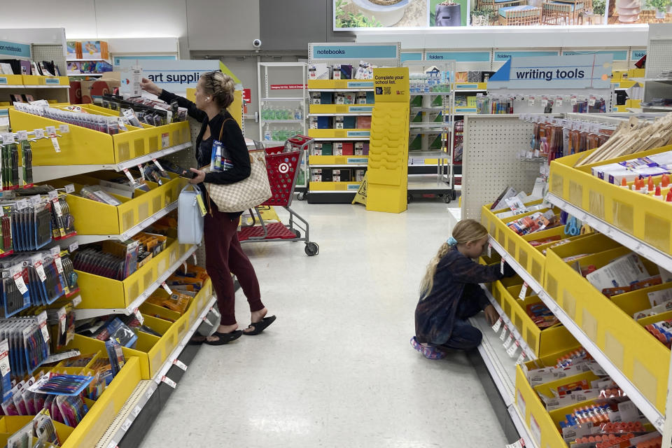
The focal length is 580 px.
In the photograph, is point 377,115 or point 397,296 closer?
point 397,296

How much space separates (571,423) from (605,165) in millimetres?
930

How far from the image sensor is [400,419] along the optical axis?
299 centimetres

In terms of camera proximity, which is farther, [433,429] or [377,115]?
[377,115]

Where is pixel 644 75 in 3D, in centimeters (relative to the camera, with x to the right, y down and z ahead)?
(469, -225, 882)

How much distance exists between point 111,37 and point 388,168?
7956mm

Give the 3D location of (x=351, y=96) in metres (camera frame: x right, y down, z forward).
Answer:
(0.23, -1.98, 8.99)

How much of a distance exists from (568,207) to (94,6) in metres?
13.0

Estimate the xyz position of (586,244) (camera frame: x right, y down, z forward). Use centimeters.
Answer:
(108, 9, 250)

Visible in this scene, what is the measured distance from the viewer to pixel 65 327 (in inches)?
103

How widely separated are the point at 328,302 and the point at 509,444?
2.25 metres

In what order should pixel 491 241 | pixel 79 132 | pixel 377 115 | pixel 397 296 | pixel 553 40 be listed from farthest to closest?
pixel 553 40, pixel 377 115, pixel 397 296, pixel 491 241, pixel 79 132

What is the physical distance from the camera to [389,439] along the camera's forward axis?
2812 millimetres

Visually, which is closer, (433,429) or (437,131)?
(433,429)

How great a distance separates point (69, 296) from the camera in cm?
269

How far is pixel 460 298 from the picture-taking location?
3.64m

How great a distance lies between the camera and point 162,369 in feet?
10.1

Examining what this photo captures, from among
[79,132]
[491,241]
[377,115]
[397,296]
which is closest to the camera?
[79,132]

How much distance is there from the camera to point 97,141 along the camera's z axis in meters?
2.69

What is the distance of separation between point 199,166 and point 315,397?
1638 mm

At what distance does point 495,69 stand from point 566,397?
440 inches

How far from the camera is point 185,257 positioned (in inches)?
154

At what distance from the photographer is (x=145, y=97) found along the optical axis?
13.7ft
